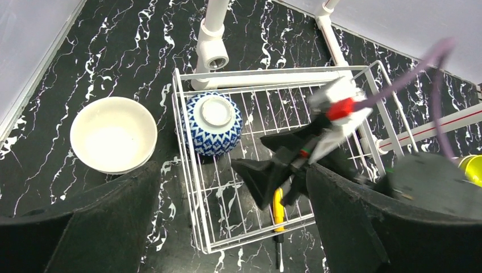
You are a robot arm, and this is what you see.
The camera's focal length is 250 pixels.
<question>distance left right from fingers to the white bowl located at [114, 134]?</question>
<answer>left 19.6 cm</answer>
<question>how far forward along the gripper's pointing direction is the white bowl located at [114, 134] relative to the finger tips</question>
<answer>approx. 17.8 cm</answer>
